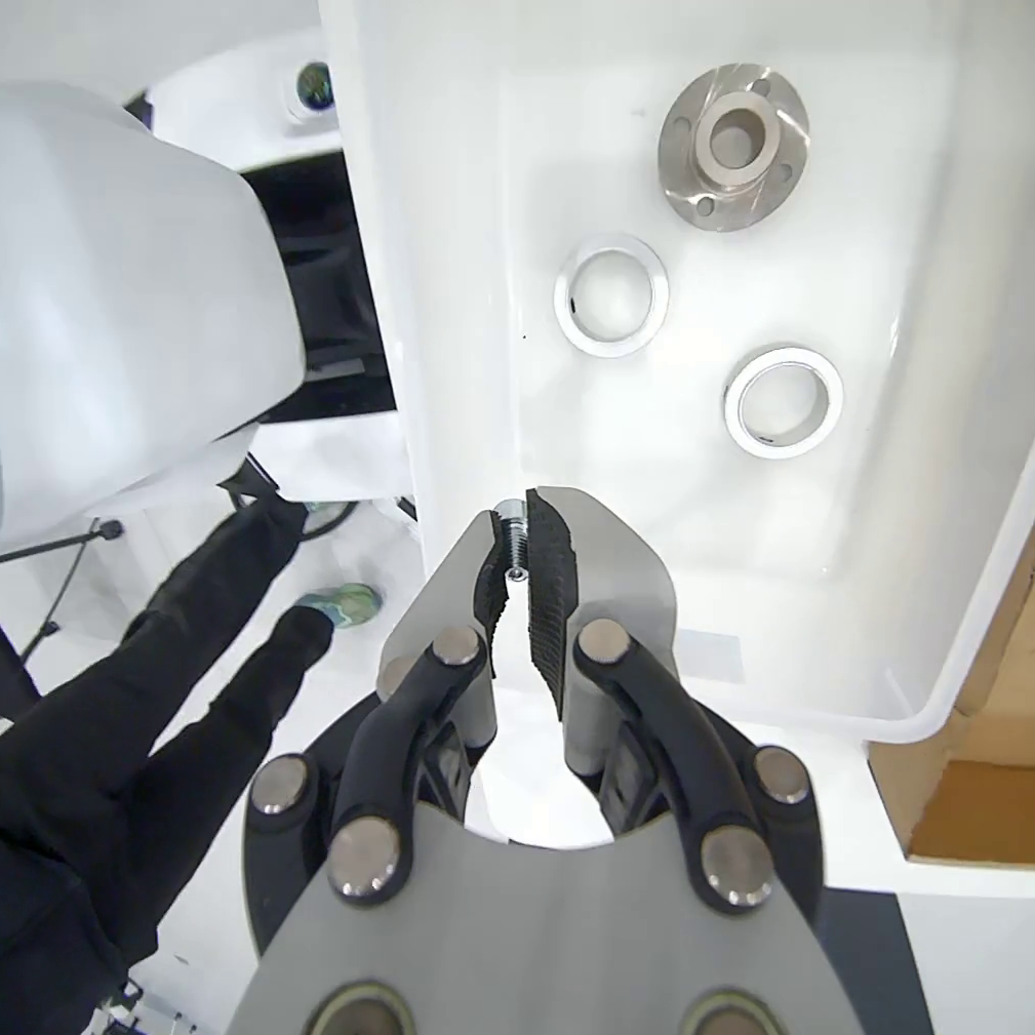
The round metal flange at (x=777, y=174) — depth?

The camera sees the round metal flange at (x=777, y=174) at a depth of 17.6cm.

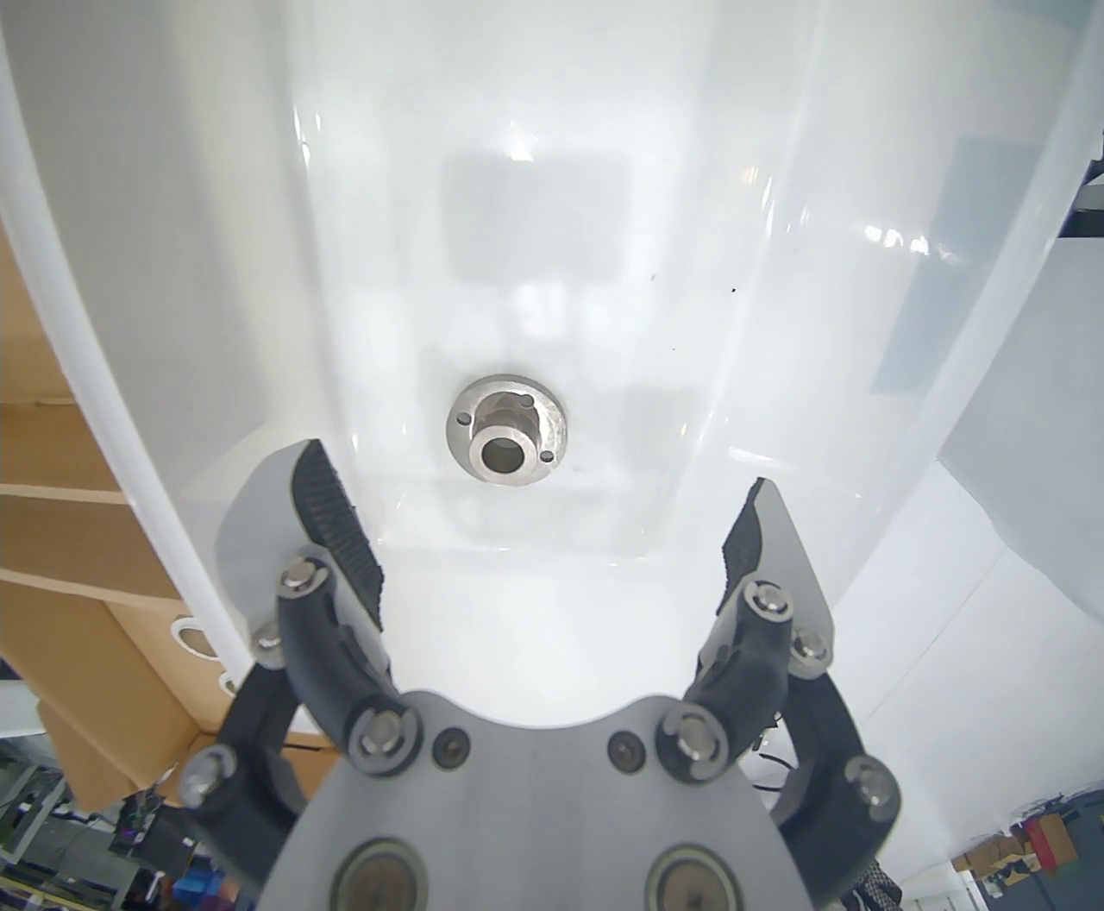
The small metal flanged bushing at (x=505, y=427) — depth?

The camera sees the small metal flanged bushing at (x=505, y=427) at a depth of 17.0cm.

